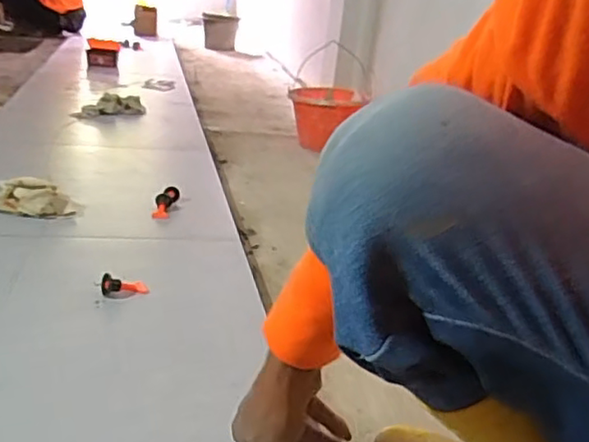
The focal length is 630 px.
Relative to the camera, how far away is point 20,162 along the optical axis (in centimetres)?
138.9

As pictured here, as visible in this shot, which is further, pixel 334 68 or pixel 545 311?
pixel 334 68

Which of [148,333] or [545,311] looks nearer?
[545,311]

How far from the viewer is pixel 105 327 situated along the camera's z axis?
81.6cm

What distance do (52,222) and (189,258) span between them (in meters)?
0.273

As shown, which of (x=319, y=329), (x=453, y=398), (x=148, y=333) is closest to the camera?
(x=453, y=398)

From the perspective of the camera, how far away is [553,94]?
0.335 metres

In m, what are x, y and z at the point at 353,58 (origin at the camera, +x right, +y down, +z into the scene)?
(0.176, -0.494, 1.997)

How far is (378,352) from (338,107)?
5.004ft

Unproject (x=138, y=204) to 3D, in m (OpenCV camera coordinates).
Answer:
(-0.310, -0.030, 1.237)

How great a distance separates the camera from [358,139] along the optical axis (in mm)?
325

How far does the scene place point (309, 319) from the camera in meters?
0.488

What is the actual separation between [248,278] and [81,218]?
345 mm

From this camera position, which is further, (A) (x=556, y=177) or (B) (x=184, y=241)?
(B) (x=184, y=241)

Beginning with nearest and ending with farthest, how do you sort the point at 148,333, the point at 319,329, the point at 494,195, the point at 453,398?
the point at 494,195 → the point at 453,398 → the point at 319,329 → the point at 148,333

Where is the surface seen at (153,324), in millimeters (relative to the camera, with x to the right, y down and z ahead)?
(-193, 141, 843)

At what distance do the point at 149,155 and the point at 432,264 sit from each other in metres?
1.333

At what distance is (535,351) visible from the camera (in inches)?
12.71

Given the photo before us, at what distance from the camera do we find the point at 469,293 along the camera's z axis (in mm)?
316

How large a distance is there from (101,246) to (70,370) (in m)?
0.358

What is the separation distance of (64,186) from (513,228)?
1107mm

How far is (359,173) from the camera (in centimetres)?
31.5

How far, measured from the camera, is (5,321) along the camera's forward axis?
787 millimetres
